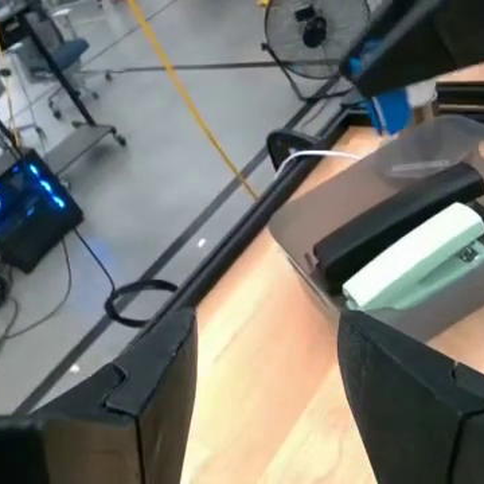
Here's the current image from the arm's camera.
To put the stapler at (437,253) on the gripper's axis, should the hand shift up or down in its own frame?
Down.
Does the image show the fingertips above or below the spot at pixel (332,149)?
Below.
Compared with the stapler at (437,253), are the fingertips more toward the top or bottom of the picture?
Bottom.
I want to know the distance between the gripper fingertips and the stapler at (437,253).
262 mm.
